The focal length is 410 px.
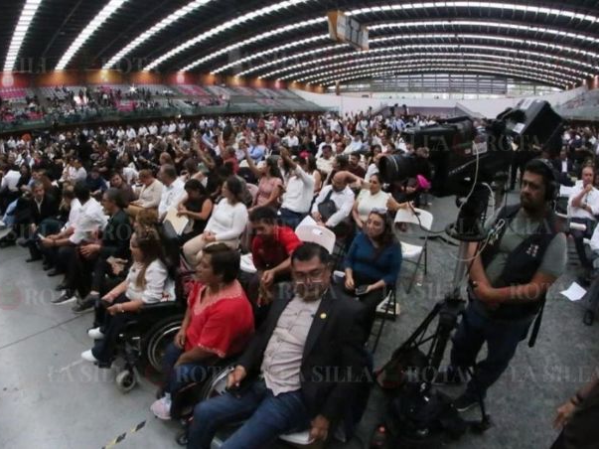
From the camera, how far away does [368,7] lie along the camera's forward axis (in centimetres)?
1950

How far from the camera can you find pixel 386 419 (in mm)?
2383

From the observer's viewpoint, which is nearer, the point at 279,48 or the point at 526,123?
the point at 526,123

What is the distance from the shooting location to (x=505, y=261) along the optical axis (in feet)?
7.37

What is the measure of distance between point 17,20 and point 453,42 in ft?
80.9

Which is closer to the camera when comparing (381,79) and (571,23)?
(571,23)

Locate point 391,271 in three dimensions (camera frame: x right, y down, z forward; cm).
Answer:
(69, 36, 323)

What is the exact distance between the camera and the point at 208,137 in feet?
37.3

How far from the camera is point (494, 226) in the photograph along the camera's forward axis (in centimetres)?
226

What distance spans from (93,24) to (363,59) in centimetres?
2231

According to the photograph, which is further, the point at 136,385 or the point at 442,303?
the point at 136,385

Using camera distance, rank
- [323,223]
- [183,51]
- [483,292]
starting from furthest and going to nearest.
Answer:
[183,51] → [323,223] → [483,292]

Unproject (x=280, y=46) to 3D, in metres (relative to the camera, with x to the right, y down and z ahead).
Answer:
(-1.29, -11.67, 27.16)

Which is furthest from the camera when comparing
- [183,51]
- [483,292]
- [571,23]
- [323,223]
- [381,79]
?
[381,79]

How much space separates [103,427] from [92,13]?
62.7 ft

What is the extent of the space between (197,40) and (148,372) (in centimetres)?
2449

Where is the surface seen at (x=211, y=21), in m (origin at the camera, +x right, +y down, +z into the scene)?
(-4.45, -10.16, 20.40)

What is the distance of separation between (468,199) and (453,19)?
74.6 feet

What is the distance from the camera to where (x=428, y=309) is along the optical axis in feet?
13.3

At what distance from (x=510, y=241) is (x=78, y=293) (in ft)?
13.9

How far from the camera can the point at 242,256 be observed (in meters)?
3.91

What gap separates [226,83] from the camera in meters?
38.0

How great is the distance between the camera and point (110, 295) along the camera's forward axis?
126 inches
